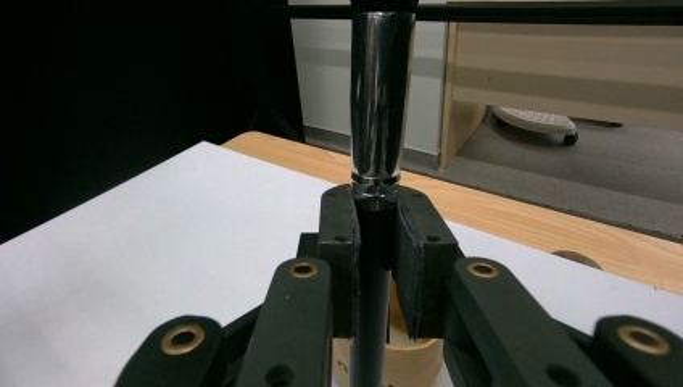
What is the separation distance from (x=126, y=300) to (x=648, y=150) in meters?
2.02

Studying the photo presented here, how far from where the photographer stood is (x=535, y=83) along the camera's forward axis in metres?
1.21

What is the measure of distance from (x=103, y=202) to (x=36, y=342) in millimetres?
212

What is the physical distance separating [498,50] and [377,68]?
52.89 inches

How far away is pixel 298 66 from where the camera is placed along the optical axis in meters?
1.67

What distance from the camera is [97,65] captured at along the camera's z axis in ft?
3.14

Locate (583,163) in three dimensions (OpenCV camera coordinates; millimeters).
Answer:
(1064, -129, 1518)

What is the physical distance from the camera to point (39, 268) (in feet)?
1.21

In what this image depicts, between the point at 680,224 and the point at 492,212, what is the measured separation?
4.102 feet

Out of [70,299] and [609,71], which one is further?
[609,71]

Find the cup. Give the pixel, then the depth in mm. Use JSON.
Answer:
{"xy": [411, 358], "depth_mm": 185}

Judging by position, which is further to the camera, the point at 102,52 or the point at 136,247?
the point at 102,52

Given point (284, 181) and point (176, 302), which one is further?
point (284, 181)

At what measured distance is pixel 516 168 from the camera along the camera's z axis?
60.43 inches

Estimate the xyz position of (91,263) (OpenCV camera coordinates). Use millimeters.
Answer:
(-265, 75, 369)

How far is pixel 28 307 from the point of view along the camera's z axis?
32.7 cm

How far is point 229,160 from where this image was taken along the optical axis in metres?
0.53

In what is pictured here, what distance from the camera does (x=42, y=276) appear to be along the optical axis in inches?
14.13
